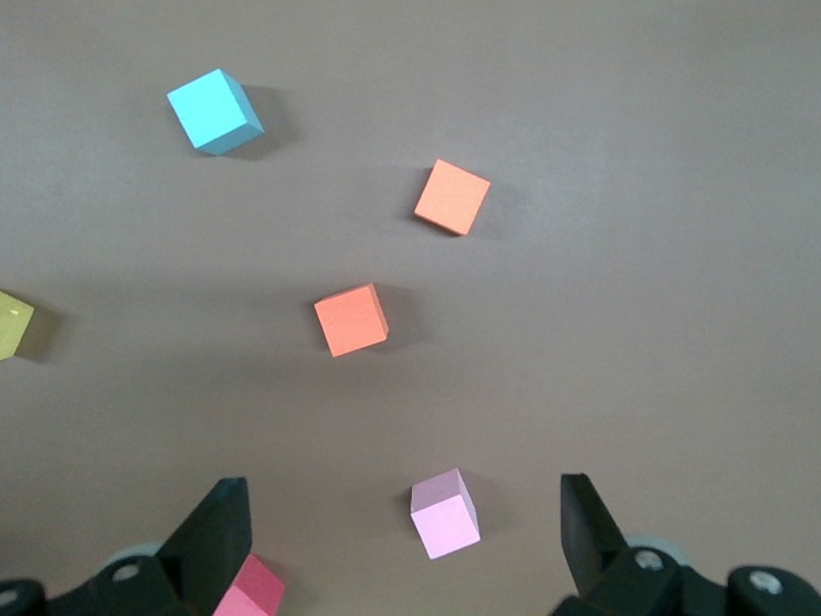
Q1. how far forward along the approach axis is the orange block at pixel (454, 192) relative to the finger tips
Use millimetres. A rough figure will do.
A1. 390mm

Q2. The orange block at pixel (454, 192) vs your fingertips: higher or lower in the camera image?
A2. higher

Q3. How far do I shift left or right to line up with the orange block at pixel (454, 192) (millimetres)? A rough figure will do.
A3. 29mm right

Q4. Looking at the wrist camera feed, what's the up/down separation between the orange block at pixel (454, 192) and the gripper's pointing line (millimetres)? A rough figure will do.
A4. 114mm up

